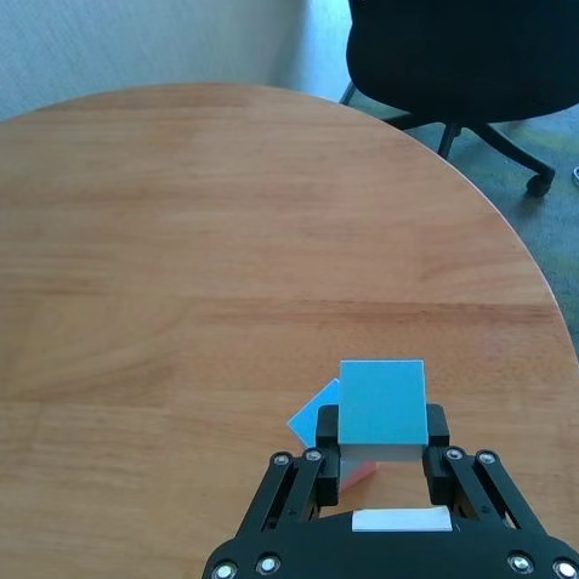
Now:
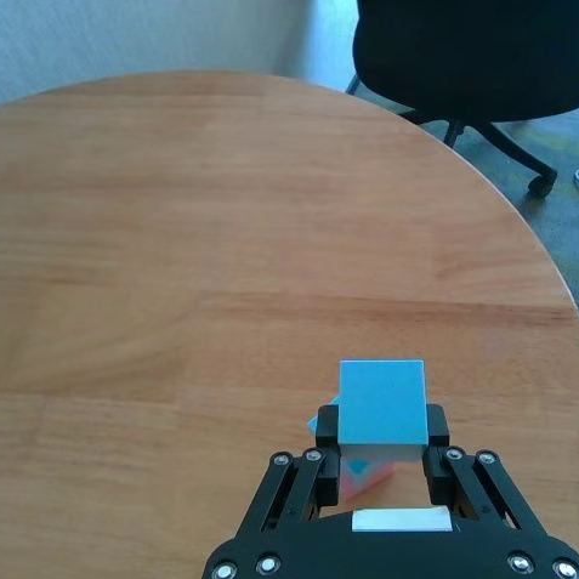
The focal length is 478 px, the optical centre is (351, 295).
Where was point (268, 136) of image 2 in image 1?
[256, 145]
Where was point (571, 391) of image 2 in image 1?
[551, 387]
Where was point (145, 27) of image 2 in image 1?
[138, 41]
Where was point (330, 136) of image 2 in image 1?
[316, 144]
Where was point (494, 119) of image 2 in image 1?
[489, 120]
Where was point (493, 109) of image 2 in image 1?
[485, 111]
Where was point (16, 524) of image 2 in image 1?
[13, 528]
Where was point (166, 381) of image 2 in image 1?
[157, 387]
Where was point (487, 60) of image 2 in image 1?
[479, 61]
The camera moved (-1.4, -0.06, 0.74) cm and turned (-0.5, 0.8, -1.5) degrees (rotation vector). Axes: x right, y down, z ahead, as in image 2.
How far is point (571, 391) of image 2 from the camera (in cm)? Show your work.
Same point in image 1: (551, 387)
Lens distortion: small
With the camera's turn undone = (551, 387) rotated by (0.5, -0.8, 1.5) degrees = (540, 387)
Parallax in x = 540 - 571 = -31 px
Pixels from centre = 540 - 351 = 189 px
Depth = (focal length * move right - pixels from centre * move ahead) / parallax = (478 * (-1.4) - 189 * 0.74) / (-31) = (-669.2 - 139.86) / (-31) = -809.06 / (-31) = 26.1 cm
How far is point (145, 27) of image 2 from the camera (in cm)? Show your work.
Same point in image 1: (138, 41)
Lens distortion: small
With the camera's turn undone = (138, 41) rotated by (0.5, -0.8, 1.5) degrees = (136, 28)
Parallax in x = 136 - 145 = -9 px, too small to triangulate
Depth ≈ 64.8 cm
